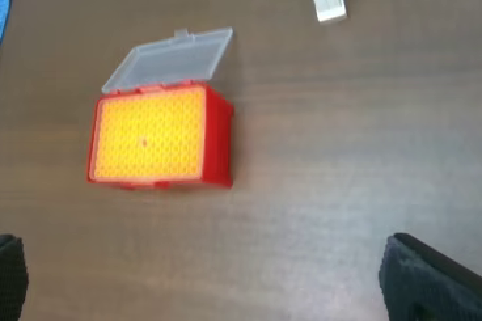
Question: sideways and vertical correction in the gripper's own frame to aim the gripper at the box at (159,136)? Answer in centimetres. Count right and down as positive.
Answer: -4.2, 12.5

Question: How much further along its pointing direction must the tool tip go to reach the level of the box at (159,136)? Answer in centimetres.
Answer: 24.2

